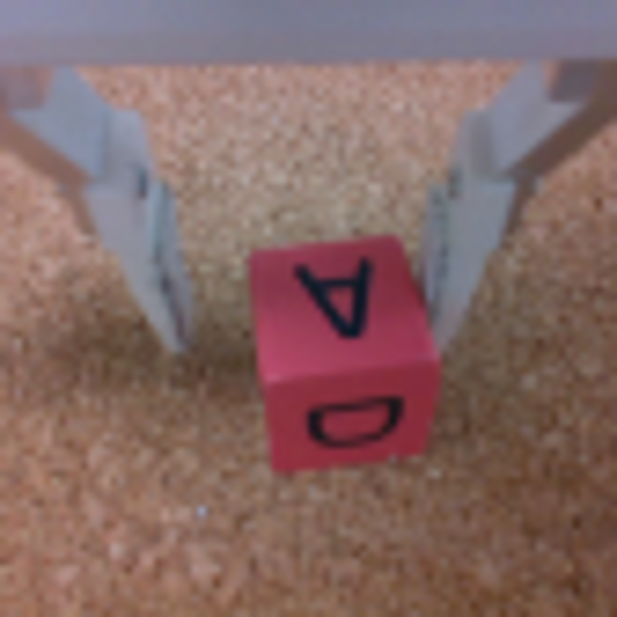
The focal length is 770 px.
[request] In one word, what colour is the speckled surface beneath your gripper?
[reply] Brown
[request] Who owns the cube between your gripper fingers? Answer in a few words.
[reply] I can't tell from the photo.
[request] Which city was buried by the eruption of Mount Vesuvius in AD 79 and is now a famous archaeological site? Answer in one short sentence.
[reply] The Roman city of Pompeii was buried by that eruption.
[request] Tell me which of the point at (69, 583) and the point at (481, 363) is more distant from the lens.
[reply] The point at (481, 363).
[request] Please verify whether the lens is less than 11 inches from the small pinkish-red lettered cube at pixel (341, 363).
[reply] Yes.
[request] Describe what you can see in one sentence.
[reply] A pinkish-red cube with the black letters A and D on it sits on a speckled brown surface between two grey gripper fingers.
